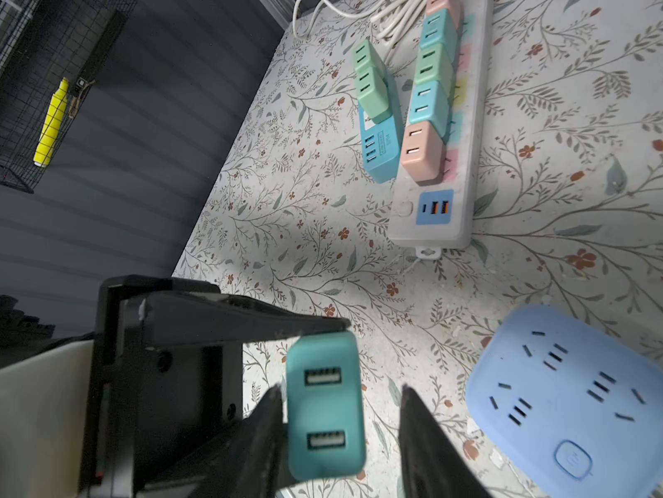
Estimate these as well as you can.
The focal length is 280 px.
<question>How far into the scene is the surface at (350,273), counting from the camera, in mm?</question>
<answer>About 350 mm</answer>
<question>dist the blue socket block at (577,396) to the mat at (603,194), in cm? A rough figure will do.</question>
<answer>About 15 cm</answer>
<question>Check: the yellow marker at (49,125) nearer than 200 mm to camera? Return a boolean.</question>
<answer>False</answer>
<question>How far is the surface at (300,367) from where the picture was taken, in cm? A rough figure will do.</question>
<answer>About 10 cm</answer>
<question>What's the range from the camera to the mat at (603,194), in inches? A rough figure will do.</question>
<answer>About 8 in</answer>
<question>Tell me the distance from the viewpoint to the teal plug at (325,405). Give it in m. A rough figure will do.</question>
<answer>About 0.10 m</answer>
